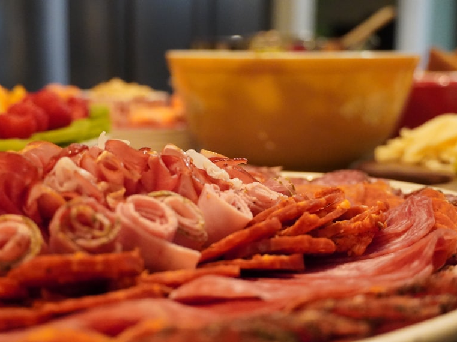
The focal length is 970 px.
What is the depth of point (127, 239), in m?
0.510
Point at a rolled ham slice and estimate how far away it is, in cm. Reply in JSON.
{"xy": [153, 234], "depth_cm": 50.8}
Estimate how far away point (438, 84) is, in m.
1.130
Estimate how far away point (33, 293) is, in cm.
49.2
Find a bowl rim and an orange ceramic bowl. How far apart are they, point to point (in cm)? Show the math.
Bowl rim: pixel (289, 54), depth: about 93.0 cm
Orange ceramic bowl: pixel (292, 104), depth: about 90.1 cm
Difference in the image plane: about 5.0 cm
Depth difference = 93.0 - 90.1 = 2.9 cm
Straight-line distance = sqrt(difference in the image plane^2 + depth difference^2) = sqrt(5.0^2 + 2.9^2) = 5.8 cm
